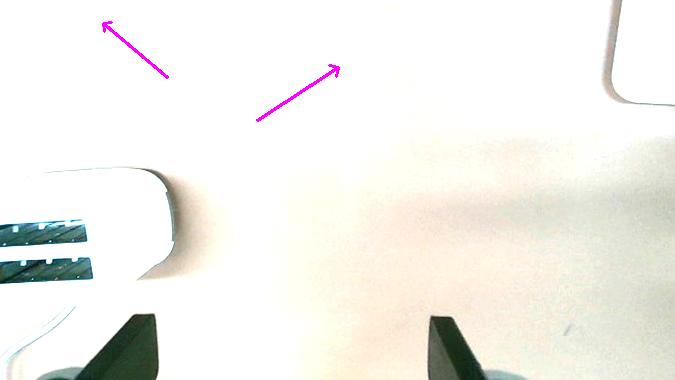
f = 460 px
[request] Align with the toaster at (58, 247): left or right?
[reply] left
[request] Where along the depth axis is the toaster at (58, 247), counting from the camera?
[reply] 50.1 cm
